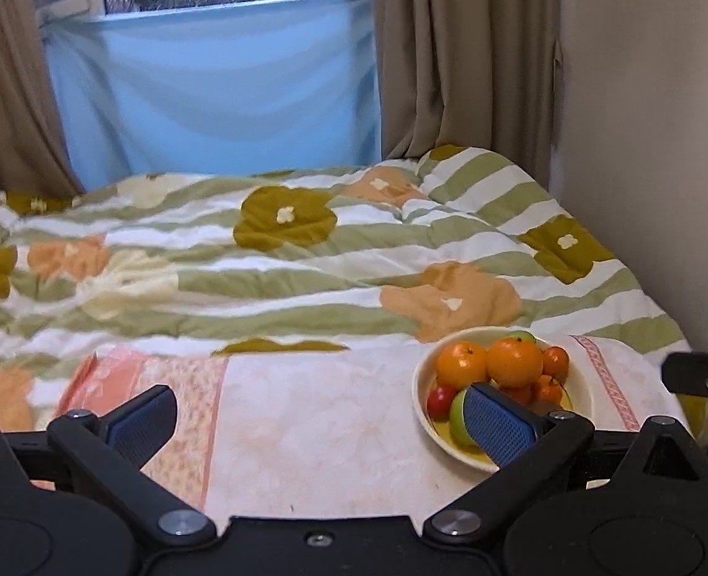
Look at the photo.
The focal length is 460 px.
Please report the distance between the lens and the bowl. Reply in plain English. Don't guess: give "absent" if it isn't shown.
The camera sees the bowl at a depth of 0.451m.

